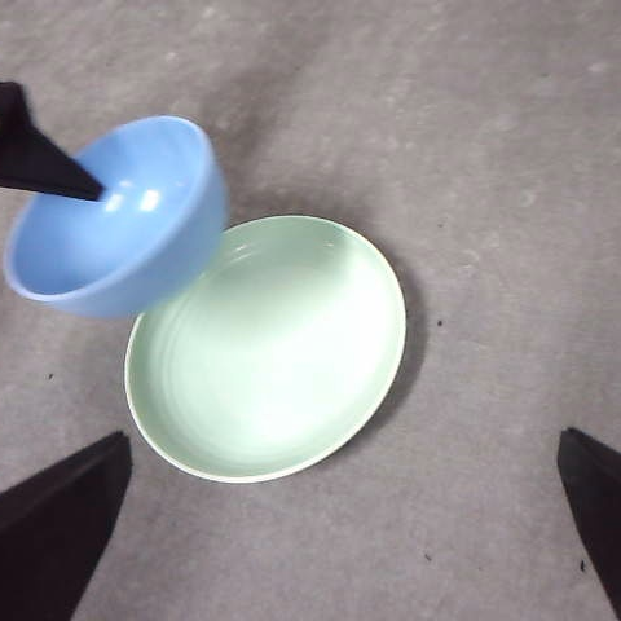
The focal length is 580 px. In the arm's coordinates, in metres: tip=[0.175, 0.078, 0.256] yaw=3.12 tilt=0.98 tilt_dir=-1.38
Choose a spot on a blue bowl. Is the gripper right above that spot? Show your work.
Blue bowl: pixel (105, 258)
Going straight down, the gripper lands at: (470, 596)
Gap right in the picture ≈ -0.207 m
Gap up in the picture ≈ 0.196 m
Picture right, in the arm's axes = (cos(yaw), sin(yaw)) = (cos(3.12), sin(3.12)) = (-1.000, 0.022)
Picture up, in the arm's axes = (-sin(yaw), cos(yaw)) = (-0.022, -1.000)
Move = gap right × picture right + gap up × picture up = -0.207 × (-1.000, 0.022) + 0.196 × (-0.022, -1.000) = (0.203, -0.201) m
Goal = tip + move = (0.175, 0.078) + (0.203, -0.201) = (0.378, -0.123) m
Distance to move = √(0.203² + (-0.201)²) = 0.286 m
Lined up (within 0.02 m)? 0.286 ≥ 0.02, so no
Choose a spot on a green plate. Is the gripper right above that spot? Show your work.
Green plate: pixel (269, 361)
Going straight down, the gripper lands at: (470, 596)
Gap right in the picture ≈ -0.121 m
Gap up in the picture ≈ 0.148 m
Picture right, in the arm's axes = (cos(yaw), sin(yaw)) = (cos(3.12), sin(3.12)) = (-1.000, 0.022)
Picture up, in the arm's axes = (-sin(yaw), cos(yaw)) = (-0.022, -1.000)
Move = gap right × picture right + gap up × picture up = -0.121 × (-1.000, 0.022) + 0.148 × (-0.022, -1.000) = (0.118, -0.151) m
Goal = tip + move = (0.175, 0.078) + (0.118, -0.151) = (0.293, -0.073) m
Distance to move = √(0.118² + (-0.151)²) = 0.192 m
Lined up (within 0.02 m)? 0.192 ≥ 0.02, so no
